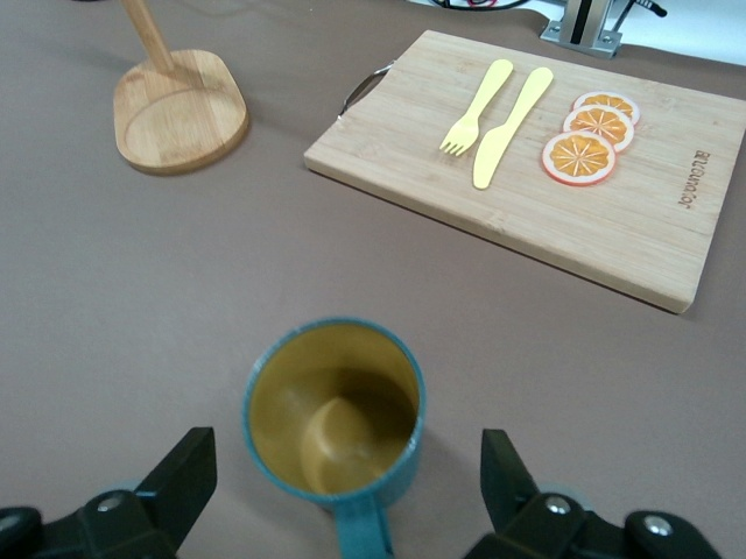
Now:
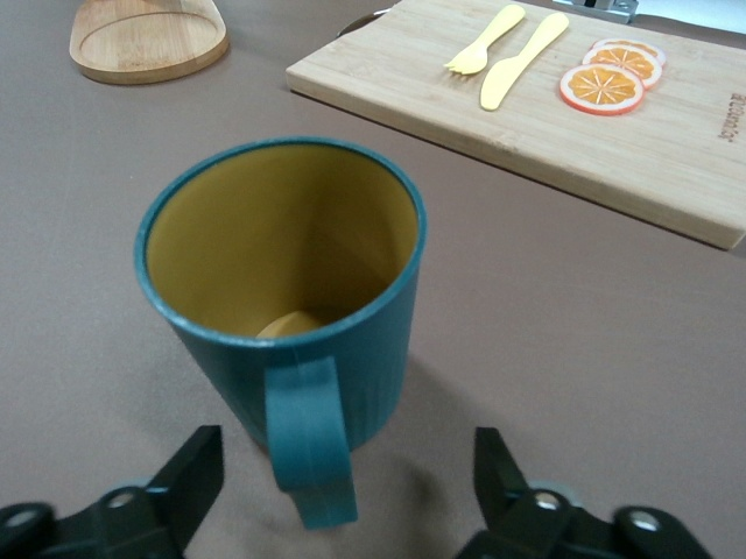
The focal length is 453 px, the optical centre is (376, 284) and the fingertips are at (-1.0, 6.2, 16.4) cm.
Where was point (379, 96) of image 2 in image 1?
[386, 179]
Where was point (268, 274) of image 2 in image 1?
[315, 385]
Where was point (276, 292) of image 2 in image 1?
[320, 391]
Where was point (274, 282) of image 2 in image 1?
[319, 387]
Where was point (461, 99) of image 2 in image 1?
[456, 177]
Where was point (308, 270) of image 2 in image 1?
[343, 376]
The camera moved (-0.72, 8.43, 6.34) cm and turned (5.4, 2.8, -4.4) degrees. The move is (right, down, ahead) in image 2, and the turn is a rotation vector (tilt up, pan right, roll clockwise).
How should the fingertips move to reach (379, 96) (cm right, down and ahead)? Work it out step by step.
In image 1: (386, 179)
Lens distortion: small
Corrected for the turn = (386, 179) rotated by (-5.4, -2.8, 4.4) degrees = (370, 223)
Disparity in y = 223 - 96 = 127 px
Pixels from centre = 223 - 284 = -61 px
Depth = (focal length · move down - pixels from centre · move ahead) / disparity = (453 · 8.43 - (-61) · 6.34) / 127 = (3818.79 - (-386.74)) / 127 = 4205.53 / 127 = 33.1 cm
Right of the camera ≈ 0.2 cm
Down from the camera ≈ -13.9 cm
Offset = (right, down, depth) - fingertips = (0.2, -13.9, 33.1) - (-1.0, 6.2, 16.4) = (1.2, -20.1, 16.7) cm
Would the fingertips close on that exact spot? no
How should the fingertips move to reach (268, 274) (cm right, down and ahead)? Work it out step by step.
In image 1: (315, 385)
Lens distortion: small
Corrected for the turn = (315, 385) rotated by (-5.4, -2.8, 4.4) degrees = (281, 426)
Disparity in y = 426 - 274 = 152 px
Pixels from centre = 426 - 284 = 142 px
Depth = (focal length · move down - pixels from centre · move ahead) / disparity = (453 · 8.43 - 142 · 6.34) / 152 = (3818.79 - 900.28) / 152 = 2918.51 / 152 = 19.2 cm
Right of the camera = (x - centre x) · depth / focal length = (268 - 376) · 19.2 / 453 = -4.6 cm
Down from the camera = (y - centre y) · depth / focal length = (274 - 284) · 19.2 / 453 = -0.4 cm
Offset = (right, down, depth) - fingertips = (-4.6, -0.4, 19.2) - (-1.0, 6.2, 16.4) = (-3.6, -6.6, 2.8) cm
Would the fingertips close on that exact spot? no
